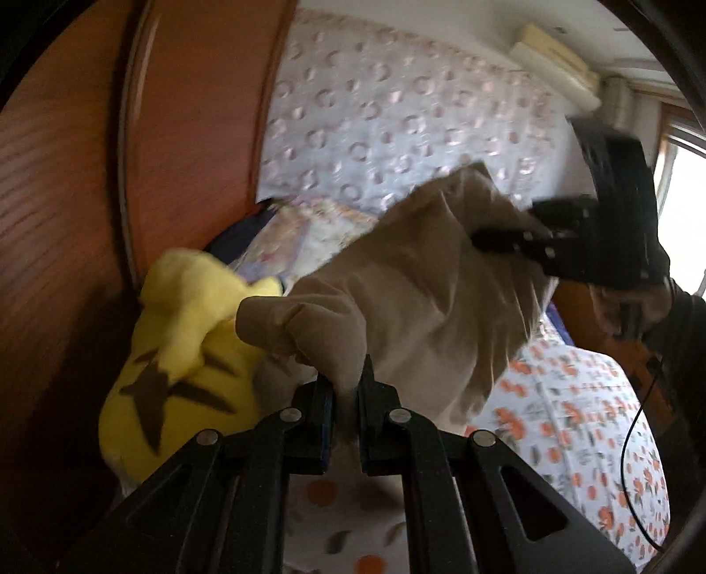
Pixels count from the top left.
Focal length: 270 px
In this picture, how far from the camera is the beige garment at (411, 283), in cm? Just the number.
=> 15
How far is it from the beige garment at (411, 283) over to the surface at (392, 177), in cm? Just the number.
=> 182
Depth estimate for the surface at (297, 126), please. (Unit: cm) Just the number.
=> 158
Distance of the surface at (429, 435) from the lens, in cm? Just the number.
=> 7
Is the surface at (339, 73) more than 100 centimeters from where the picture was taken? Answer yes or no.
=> Yes
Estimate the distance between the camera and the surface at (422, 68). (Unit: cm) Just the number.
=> 126
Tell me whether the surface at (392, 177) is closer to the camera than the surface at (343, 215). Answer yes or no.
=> No
